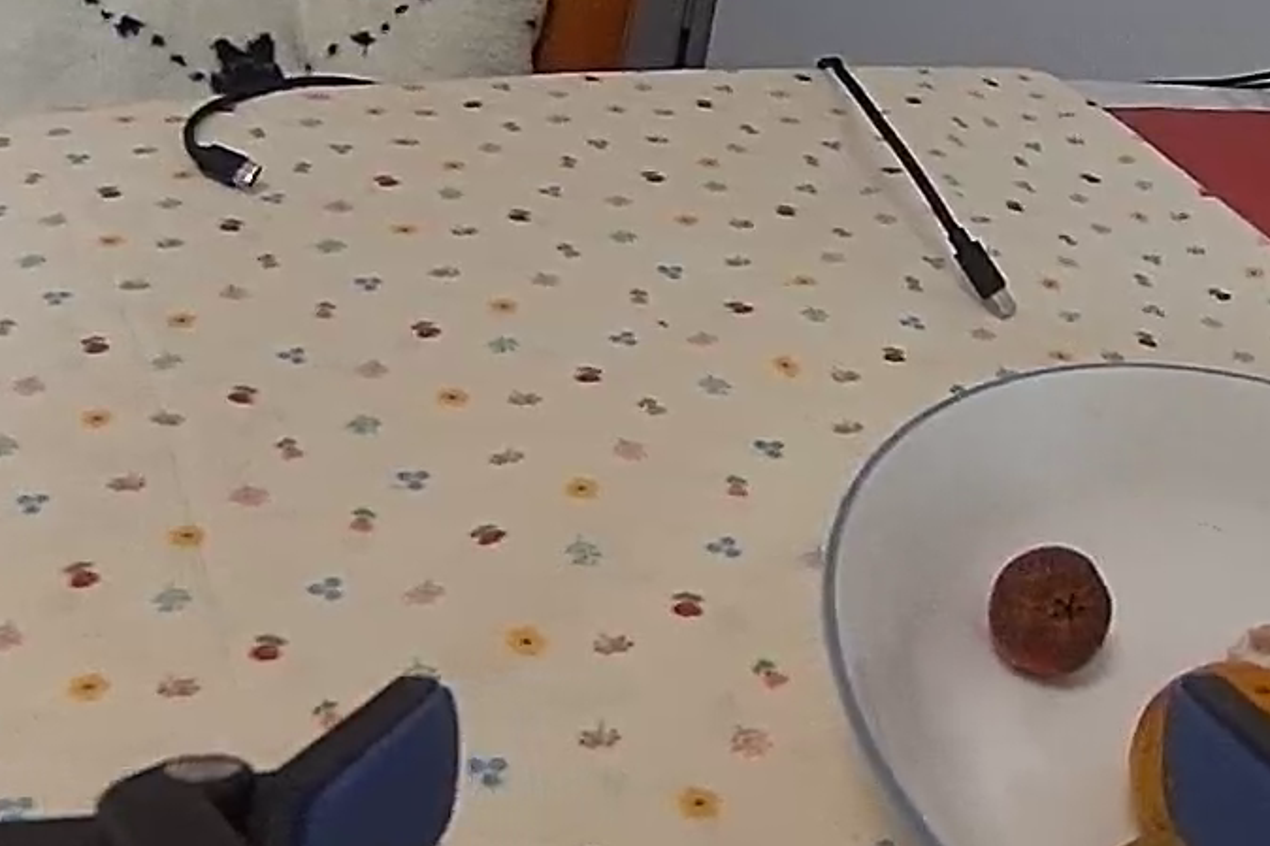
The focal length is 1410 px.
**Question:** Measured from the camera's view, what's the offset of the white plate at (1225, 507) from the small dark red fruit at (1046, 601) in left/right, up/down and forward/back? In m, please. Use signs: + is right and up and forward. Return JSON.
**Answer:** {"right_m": 0.053, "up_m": 0.013, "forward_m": 0.053}

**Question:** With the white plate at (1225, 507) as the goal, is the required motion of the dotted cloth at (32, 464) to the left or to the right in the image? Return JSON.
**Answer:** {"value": "right"}

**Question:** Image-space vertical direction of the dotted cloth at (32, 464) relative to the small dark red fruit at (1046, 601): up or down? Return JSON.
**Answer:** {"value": "up"}

